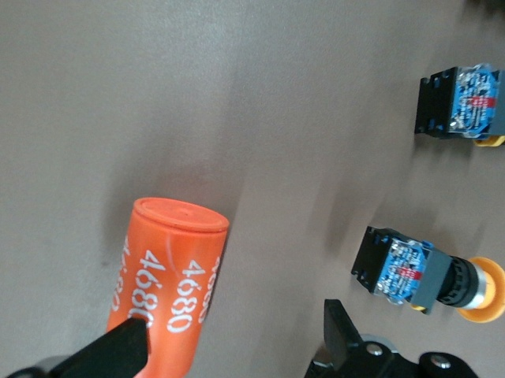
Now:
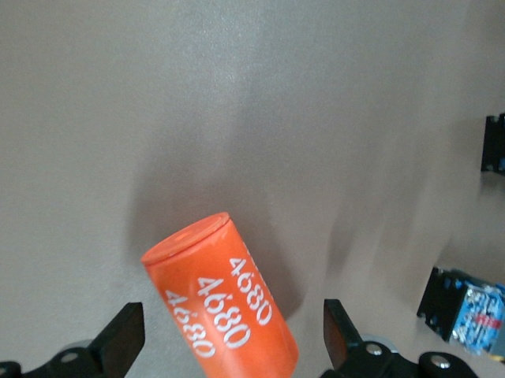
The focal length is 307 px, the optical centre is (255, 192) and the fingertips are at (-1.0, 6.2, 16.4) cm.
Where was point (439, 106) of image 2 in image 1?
[376, 66]
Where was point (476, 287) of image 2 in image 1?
[401, 242]
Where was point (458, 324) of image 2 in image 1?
[383, 276]
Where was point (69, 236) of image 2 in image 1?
out of view
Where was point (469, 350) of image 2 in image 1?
[391, 300]
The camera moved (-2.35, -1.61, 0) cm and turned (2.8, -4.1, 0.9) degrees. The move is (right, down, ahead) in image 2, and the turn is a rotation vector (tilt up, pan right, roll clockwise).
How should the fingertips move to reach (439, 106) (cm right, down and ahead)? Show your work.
Same point in image 1: (376, 66)
Lens distortion: small
Corrected for the turn = (376, 66) rotated by (-2.8, 4.1, -0.9) degrees = (398, 78)
Shift in x = 398 − 439 = -41 px
Pixels from centre = 398 − 255 = 143 px
Depth = (focal length × move right − pixels from centre × move ahead) ÷ shift = (307 × (-2.35) − 143 × 0) ÷ (-41) = (-721.45 − 0) ÷ (-41) = -721.45 ÷ (-41) = 17.6 cm
Right of the camera ≈ 10.7 cm
Down from the camera ≈ -5.0 cm
Offset = (right, down, depth) − fingertips = (10.7, -5.0, 17.6) − (-1.0, 6.2, 16.4) = (11.7, -11.2, 1.2) cm
Between the fingers? no
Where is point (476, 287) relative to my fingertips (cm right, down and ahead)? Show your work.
Same point in image 1: (401, 242)
Lens distortion: small
Corrected for the turn = (401, 242) rotated by (-2.8, 4.1, -0.9) degrees = (431, 257)
Shift in x = 431 − 476 = -45 px
Pixels from centre = 431 − 255 = 176 px
Depth = (focal length × move right − pixels from centre × move ahead) ÷ shift = (307 × (-2.35) − 176 × 0) ÷ (-45) = (-721.45 − 0) ÷ (-45) = -721.45 ÷ (-45) = 16.0 cm
Right of the camera ≈ 11.7 cm
Down from the camera ≈ 5.0 cm
Offset = (right, down, depth) − fingertips = (11.7, 5.0, 16.0) − (-1.0, 6.2, 16.4) = (12.7, -1.2, -0.4) cm
Between the fingers? no
